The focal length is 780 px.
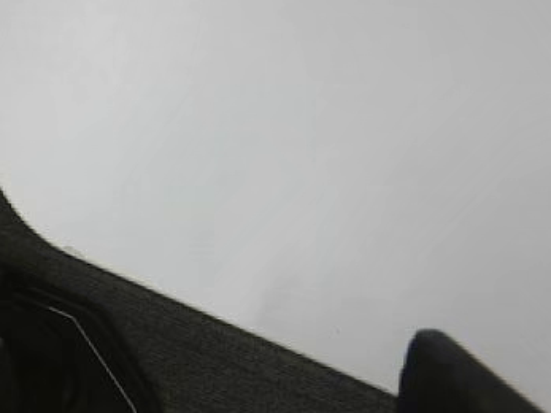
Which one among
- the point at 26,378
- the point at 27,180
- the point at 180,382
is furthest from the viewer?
the point at 180,382

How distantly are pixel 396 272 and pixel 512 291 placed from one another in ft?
0.13

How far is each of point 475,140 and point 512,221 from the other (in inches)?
1.23

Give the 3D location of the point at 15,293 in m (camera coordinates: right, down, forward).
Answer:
(-0.292, 0.097, 0.853)

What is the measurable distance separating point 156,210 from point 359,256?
2.88 inches

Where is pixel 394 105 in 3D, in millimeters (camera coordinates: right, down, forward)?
(42, -36, 282)

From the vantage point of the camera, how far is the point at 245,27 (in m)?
0.28

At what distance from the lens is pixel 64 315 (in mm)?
862

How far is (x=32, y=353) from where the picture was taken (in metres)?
0.82

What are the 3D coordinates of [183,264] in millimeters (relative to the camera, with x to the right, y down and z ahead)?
(-32, 20, 271)

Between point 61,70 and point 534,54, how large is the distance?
168mm

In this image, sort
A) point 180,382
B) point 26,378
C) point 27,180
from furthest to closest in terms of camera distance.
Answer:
point 180,382
point 26,378
point 27,180

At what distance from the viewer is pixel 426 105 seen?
0.928 feet

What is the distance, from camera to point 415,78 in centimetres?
28.3

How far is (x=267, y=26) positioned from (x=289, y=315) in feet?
0.34

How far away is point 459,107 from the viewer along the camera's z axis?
11.17 inches

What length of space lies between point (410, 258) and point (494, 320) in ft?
0.12

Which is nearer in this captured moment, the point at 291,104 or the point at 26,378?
the point at 291,104

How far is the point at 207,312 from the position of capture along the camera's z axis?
10.65 inches

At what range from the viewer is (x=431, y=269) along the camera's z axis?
0.28 m

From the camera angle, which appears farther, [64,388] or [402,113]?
[64,388]

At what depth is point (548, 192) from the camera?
0.930ft

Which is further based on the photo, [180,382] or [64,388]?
[180,382]
